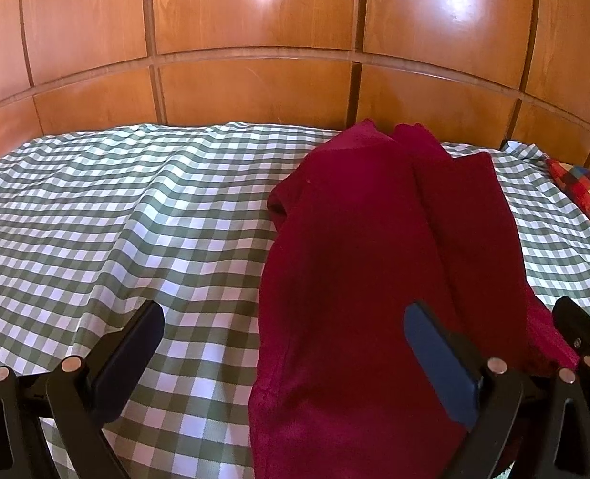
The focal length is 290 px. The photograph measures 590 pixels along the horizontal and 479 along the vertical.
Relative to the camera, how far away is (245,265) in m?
0.261

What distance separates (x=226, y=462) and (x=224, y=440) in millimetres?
15

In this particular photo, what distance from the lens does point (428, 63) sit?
43.8 centimetres

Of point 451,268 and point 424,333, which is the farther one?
point 451,268

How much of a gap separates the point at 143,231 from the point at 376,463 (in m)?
0.284

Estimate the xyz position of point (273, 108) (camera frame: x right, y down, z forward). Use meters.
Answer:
(-0.039, -0.249, 0.519)

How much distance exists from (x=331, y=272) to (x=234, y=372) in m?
0.097

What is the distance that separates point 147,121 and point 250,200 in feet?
1.264

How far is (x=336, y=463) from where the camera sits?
11.6cm

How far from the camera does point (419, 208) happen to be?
234mm

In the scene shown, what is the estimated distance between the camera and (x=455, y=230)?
0.653 feet

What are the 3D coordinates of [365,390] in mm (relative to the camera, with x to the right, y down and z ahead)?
(39, 82, 142)

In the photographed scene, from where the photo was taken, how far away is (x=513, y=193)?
1.242 feet

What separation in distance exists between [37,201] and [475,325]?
1.805 ft

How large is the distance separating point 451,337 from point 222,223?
25.9 centimetres

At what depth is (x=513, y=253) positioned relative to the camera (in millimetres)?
160

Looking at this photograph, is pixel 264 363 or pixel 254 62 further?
pixel 254 62

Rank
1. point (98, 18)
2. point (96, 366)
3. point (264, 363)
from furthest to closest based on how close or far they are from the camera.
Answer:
point (98, 18)
point (264, 363)
point (96, 366)

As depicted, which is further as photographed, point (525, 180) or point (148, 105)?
point (148, 105)

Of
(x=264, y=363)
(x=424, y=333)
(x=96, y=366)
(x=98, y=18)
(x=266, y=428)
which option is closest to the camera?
(x=96, y=366)

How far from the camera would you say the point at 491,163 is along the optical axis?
0.201m

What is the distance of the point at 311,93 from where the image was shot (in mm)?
499

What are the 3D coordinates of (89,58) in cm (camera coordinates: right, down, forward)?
(-43.0, -37.5, 41.3)
